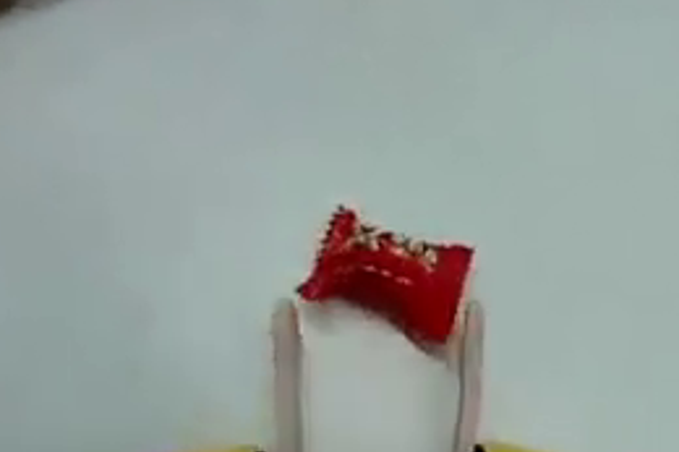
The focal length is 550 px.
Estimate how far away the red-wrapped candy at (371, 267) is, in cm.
15.3
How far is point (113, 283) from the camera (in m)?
0.165
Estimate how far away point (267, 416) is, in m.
0.135
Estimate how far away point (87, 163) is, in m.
0.204
